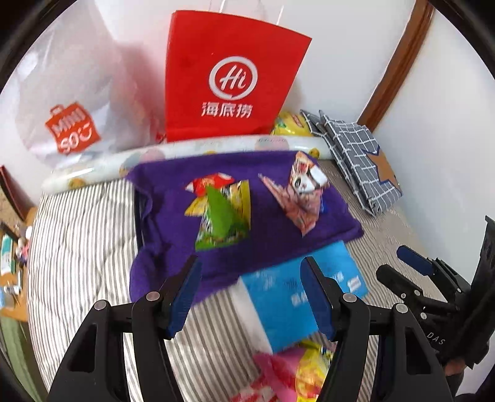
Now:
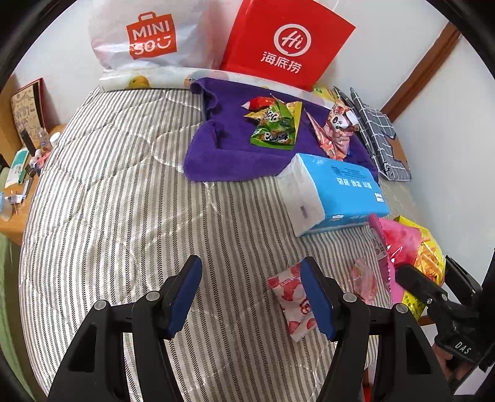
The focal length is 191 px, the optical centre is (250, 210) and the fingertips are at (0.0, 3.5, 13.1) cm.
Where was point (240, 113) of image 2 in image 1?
[182, 208]
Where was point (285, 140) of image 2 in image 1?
[235, 237]
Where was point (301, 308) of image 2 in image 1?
out of view
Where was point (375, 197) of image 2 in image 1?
[348, 287]
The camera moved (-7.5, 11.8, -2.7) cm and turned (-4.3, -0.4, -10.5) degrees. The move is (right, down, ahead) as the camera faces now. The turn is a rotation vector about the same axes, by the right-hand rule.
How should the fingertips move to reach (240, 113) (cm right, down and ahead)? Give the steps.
Match in image 1: (182, 208)
Lens distortion: too large to triangulate
Depth ~ 30.2 cm
Right of the camera ~ -1.8 cm
Down from the camera ~ -16.8 cm
Offset = (right, down, depth) - fingertips = (-1.8, -16.8, 30.2) - (0.0, 3.5, 13.1) = (-1.8, -20.3, 17.1) cm
Between the fingers? no
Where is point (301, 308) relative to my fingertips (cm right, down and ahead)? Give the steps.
Match in image 1: out of view, so can't triangulate
Depth ~ 15.8 cm
Right of the camera ~ 4.7 cm
Down from the camera ~ 9.2 cm
Offset = (right, down, depth) - fingertips = (4.7, 9.2, 15.8) - (0.0, 3.5, 13.1) = (4.7, 5.7, 2.7) cm
Between the fingers? no
